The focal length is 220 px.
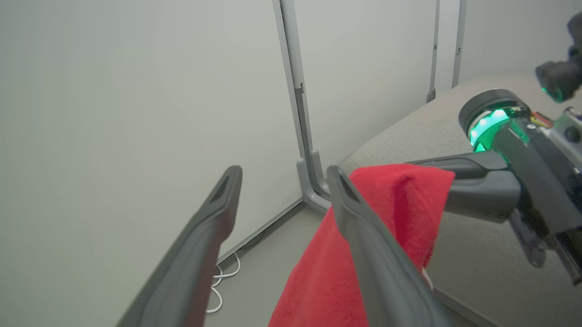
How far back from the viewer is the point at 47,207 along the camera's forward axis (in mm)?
412

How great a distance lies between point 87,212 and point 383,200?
1.966 feet

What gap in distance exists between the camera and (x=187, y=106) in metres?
0.543

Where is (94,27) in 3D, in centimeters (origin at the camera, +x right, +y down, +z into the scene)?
(-37.1, -24.3, 39.8)

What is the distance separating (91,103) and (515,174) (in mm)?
610

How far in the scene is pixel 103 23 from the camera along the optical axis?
0.405m

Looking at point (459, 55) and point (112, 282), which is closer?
point (112, 282)

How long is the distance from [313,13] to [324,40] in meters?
0.095

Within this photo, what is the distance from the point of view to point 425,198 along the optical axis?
0.354 ft

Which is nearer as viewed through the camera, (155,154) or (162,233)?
(155,154)

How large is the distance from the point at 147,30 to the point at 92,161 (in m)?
0.296

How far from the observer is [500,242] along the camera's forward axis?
33.1 cm

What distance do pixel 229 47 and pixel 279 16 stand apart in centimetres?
19.4

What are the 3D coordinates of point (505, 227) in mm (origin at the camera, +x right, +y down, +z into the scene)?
(329, 110, 328)

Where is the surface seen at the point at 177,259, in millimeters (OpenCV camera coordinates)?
(-31, 28, 60)

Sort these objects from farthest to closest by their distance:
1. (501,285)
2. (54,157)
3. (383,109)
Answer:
(383,109)
(54,157)
(501,285)

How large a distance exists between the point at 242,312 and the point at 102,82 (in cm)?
65.5

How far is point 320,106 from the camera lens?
851 mm

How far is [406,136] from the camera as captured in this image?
57.7 cm

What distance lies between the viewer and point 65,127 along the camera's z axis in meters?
0.406

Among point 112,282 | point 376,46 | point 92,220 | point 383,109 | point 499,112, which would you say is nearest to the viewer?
point 499,112

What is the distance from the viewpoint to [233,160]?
65.6 cm
